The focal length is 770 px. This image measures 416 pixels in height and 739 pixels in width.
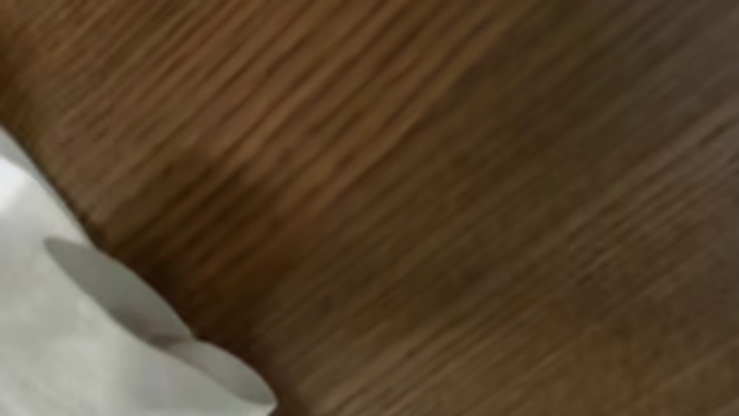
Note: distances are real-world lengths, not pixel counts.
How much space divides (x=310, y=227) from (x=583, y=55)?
0.055m

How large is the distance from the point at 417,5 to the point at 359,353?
0.063 meters

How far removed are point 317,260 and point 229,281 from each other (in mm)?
17

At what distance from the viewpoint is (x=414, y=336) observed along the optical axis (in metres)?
0.144

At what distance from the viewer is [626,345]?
0.473ft

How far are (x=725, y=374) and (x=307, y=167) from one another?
0.083 metres

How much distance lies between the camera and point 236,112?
0.138m

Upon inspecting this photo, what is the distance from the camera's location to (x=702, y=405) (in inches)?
5.73

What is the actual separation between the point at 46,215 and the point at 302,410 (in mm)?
62

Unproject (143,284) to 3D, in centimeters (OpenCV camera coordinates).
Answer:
(-4.1, 1.4, 13.6)

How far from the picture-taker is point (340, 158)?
13.9 centimetres

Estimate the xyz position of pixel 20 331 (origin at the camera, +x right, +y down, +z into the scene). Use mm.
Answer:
(-56, 20, 117)

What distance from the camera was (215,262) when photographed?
0.142 metres

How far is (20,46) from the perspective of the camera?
13.7 cm

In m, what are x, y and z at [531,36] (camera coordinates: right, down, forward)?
(0.026, -0.028, 0.137)

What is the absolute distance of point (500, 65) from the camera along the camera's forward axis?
0.137m

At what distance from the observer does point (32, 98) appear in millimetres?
138

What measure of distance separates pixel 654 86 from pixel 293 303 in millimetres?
72
